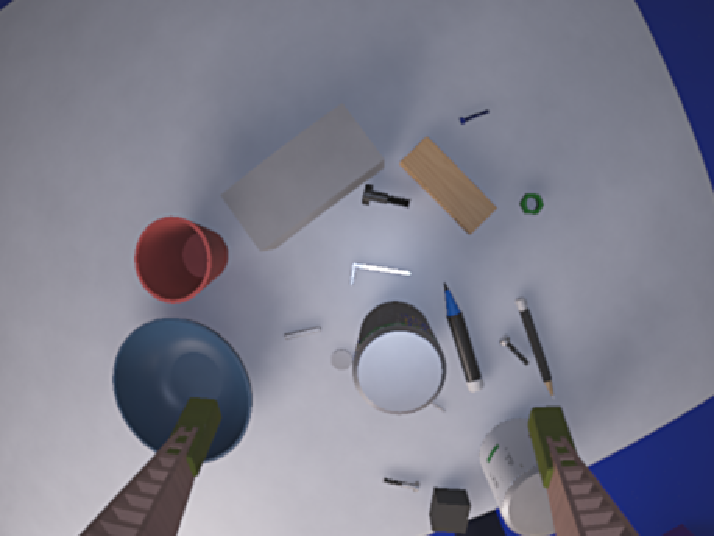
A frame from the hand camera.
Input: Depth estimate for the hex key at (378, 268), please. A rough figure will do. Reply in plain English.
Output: Measured from the camera, the hex key at (378, 268) is 0.45 metres away.
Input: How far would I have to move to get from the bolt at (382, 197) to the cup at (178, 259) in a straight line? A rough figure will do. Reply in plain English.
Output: The direct distance between the bolt at (382, 197) and the cup at (178, 259) works out to 0.20 metres.
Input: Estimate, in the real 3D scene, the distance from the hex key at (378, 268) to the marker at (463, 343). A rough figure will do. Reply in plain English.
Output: Measured point to point, the hex key at (378, 268) and the marker at (463, 343) are 0.10 metres apart.
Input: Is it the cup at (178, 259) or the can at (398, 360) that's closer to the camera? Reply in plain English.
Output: From the camera's viewpoint, the closer of the cup at (178, 259) and the can at (398, 360) is the can.
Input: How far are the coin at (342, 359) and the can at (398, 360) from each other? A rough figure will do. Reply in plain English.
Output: Taking depth into account, the coin at (342, 359) and the can at (398, 360) are 0.13 metres apart.
